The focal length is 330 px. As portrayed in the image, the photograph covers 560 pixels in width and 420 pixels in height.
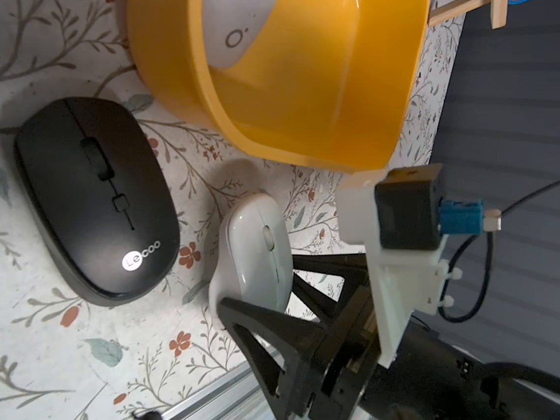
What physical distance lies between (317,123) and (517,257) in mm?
547

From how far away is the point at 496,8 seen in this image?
42.4 cm

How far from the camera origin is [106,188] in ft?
0.47

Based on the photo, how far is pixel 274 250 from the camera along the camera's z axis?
0.705 feet

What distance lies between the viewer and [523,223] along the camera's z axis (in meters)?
0.62

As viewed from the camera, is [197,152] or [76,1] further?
[197,152]

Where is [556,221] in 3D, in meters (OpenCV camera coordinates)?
(0.487, 0.022, 0.595)

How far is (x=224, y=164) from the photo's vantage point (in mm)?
230

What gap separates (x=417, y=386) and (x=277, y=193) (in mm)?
172

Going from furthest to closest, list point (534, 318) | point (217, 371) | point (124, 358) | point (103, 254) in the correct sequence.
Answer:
point (534, 318), point (217, 371), point (124, 358), point (103, 254)

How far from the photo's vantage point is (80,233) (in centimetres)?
13.5

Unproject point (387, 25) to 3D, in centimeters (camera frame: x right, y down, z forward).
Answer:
(9.4, -14.9, 30.6)

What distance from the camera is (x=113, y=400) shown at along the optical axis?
19.4 centimetres

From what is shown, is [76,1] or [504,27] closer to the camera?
[76,1]

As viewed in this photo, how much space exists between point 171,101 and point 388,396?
0.576ft

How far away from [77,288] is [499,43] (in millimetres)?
766

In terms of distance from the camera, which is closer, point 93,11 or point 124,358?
point 93,11

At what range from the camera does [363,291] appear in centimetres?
19.9

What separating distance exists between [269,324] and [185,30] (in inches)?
5.27

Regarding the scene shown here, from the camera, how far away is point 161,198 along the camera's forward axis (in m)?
0.16

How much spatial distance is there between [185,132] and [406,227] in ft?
0.44

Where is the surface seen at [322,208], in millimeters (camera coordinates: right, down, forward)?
(46, 0, 360)

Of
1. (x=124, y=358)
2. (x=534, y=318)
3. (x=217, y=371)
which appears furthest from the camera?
(x=534, y=318)
